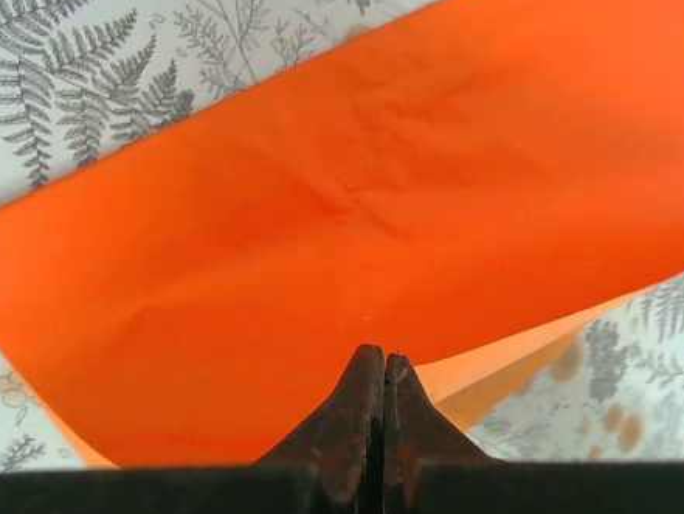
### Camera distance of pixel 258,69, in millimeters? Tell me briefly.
From where the picture was taken, pixel 258,69 is about 314 mm away.

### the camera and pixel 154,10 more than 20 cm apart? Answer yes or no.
yes

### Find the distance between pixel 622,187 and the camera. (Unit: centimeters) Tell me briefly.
From the lens, pixel 622,187 is about 46.1 cm away.

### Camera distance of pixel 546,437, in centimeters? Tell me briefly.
From the viewpoint of this photo, pixel 546,437 is 49.1 cm away.

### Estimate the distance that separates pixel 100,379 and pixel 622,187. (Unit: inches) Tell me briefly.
The distance from pixel 100,379 to pixel 622,187 is 15.3 in.

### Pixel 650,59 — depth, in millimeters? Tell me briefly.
The range from the camera to pixel 650,59 is 474 mm.

